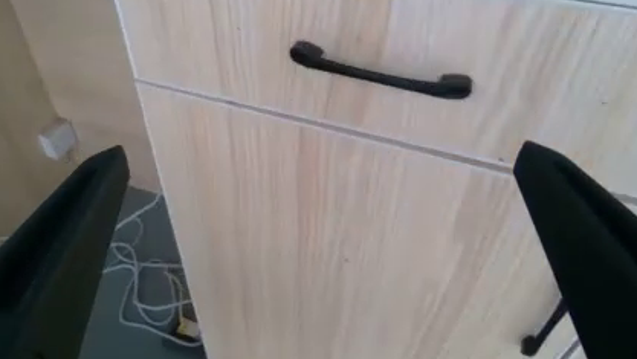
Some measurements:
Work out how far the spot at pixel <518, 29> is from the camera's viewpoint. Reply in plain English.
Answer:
About 26.5 cm from the camera.
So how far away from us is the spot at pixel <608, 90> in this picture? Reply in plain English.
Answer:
I'd estimate 27.5 cm.
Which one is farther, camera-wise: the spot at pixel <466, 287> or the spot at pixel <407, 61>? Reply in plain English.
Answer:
Probably the spot at pixel <466, 287>.
